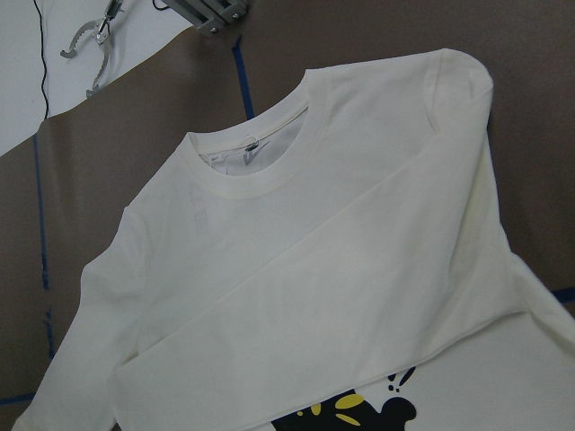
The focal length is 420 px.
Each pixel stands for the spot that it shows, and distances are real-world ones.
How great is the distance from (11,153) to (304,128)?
55.6 centimetres

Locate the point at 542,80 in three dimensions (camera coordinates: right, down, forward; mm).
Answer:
(203, -107, 332)

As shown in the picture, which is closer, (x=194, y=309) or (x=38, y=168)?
(x=194, y=309)

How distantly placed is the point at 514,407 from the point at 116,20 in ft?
2.77

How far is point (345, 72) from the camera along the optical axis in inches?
16.42

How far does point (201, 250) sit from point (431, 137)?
0.903 feet

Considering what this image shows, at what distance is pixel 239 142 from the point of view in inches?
18.50

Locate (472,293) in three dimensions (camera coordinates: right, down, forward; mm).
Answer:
(149, 64, 338)

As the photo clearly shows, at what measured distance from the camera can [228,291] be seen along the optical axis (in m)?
0.45

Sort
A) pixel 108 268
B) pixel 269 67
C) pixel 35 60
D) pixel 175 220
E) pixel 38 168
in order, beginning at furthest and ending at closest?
1. pixel 35 60
2. pixel 38 168
3. pixel 108 268
4. pixel 175 220
5. pixel 269 67

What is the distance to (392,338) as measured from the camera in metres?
0.36

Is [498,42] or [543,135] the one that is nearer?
[543,135]

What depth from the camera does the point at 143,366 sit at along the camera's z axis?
19.73 inches

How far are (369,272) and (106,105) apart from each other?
17.62 inches

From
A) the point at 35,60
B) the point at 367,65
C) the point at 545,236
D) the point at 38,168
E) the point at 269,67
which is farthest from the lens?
the point at 35,60

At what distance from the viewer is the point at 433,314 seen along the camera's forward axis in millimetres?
349

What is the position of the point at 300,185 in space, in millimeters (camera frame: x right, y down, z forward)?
(12, -30, 427)

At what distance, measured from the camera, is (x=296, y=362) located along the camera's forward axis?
0.41 m

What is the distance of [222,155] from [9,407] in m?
0.52

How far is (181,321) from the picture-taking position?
0.48 metres

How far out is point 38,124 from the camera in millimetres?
866

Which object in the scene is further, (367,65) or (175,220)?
(175,220)

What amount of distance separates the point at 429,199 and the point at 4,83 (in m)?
1.01
